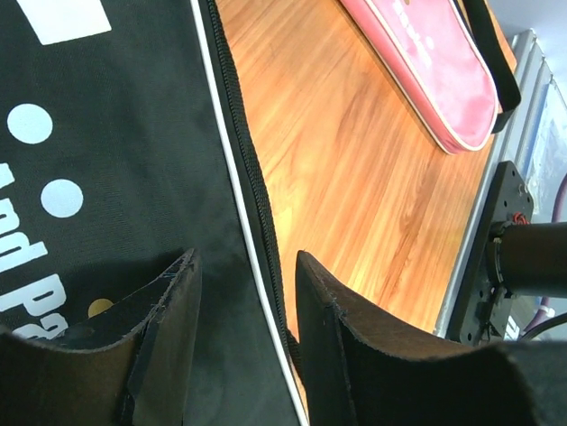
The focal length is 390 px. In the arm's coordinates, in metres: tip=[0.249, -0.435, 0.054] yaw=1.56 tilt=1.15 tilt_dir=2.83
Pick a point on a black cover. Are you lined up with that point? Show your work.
Black cover: pixel (112, 195)
Where the gripper would land if lowered vertically: (213, 261)
Offset right in the image ≈ -0.047 m
Offset up in the image ≈ 0.021 m
Image right, in the arm's axes = (cos(yaw), sin(yaw)) = (cos(1.56), sin(1.56)) = (0.011, 1.000)
Image up, in the arm's axes = (-sin(yaw), cos(yaw)) = (-1.000, 0.011)
Move = offset right × image right + offset up × image up = -0.047 × (0.011, 1.000) + 0.021 × (-1.000, 0.011) = (-0.022, -0.047) m
Target = tip + move = (0.249, -0.435) + (-0.022, -0.047) = (0.227, -0.482) m
Distance to move = √((-0.022)² + (-0.047)²) = 0.052 m
Lined up (within 0.02 m)? 0.052 ≥ 0.02, so no
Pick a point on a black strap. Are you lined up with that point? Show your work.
Black strap: pixel (509, 94)
Where the gripper would land if lowered vertically: (213, 261)
Offset right in the image ≈ 0.322 m
Offset up in the image ≈ 0.173 m
Image right, in the arm's axes = (cos(yaw), sin(yaw)) = (cos(1.56), sin(1.56)) = (0.011, 1.000)
Image up, in the arm's axes = (-sin(yaw), cos(yaw)) = (-1.000, 0.011)
Move = offset right × image right + offset up × image up = 0.322 × (0.011, 1.000) + 0.173 × (-1.000, 0.011) = (-0.169, 0.324) m
Target = tip + move = (0.249, -0.435) + (-0.169, 0.324) = (0.080, -0.111) m
Distance to move = √((-0.169)² + 0.324²) = 0.365 m
Lined up (within 0.02 m)? 0.365 ≥ 0.02, so no
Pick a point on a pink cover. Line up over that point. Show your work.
Pink cover: pixel (411, 24)
Where the gripper would land if lowered vertically: (213, 261)
Offset right in the image ≈ 0.165 m
Offset up in the image ≈ 0.185 m
Image right, in the arm's axes = (cos(yaw), sin(yaw)) = (cos(1.56), sin(1.56)) = (0.011, 1.000)
Image up, in the arm's axes = (-sin(yaw), cos(yaw)) = (-1.000, 0.011)
Move = offset right × image right + offset up × image up = 0.165 × (0.011, 1.000) + 0.185 × (-1.000, 0.011) = (-0.183, 0.167) m
Target = tip + move = (0.249, -0.435) + (-0.183, 0.167) = (0.066, -0.268) m
Distance to move = √((-0.183)² + 0.167²) = 0.248 m
Lined up to begin with (within 0.02 m)? 0.248 ≥ 0.02, so no
